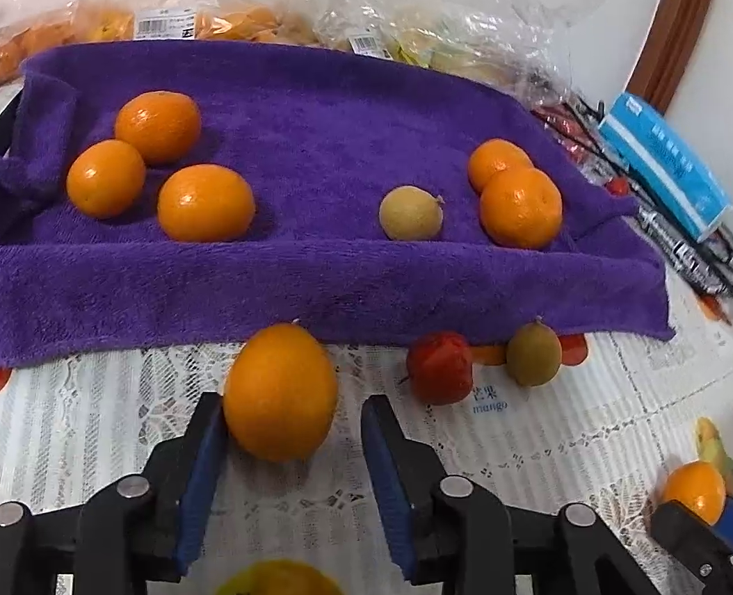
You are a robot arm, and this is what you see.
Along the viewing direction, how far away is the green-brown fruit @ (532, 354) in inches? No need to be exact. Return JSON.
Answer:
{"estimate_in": 6}
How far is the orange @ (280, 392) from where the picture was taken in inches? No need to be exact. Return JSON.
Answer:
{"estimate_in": 4}
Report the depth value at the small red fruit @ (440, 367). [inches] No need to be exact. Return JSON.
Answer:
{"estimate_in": 5}
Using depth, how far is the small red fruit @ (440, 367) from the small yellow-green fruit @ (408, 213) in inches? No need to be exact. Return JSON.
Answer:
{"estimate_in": 3}
